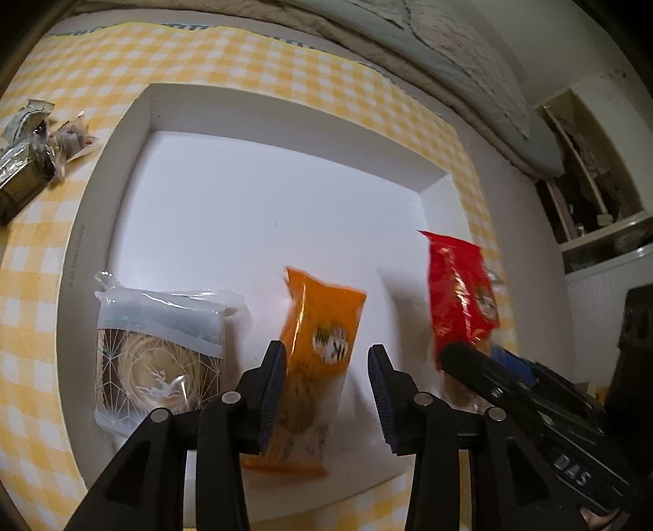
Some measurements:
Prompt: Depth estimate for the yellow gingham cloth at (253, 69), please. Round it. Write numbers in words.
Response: twenty centimetres

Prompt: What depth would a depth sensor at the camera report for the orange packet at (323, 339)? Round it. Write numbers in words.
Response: fourteen centimetres

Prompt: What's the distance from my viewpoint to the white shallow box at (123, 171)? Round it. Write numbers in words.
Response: twelve centimetres

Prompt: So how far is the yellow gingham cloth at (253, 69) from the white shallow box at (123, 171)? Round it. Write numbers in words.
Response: nineteen centimetres

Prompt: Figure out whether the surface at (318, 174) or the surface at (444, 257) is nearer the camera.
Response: the surface at (444, 257)

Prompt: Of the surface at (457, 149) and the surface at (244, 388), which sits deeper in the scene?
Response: the surface at (457, 149)

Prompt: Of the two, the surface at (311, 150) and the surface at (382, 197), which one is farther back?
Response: the surface at (382, 197)

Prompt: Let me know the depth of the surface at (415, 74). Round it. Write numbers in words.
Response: forty-four centimetres

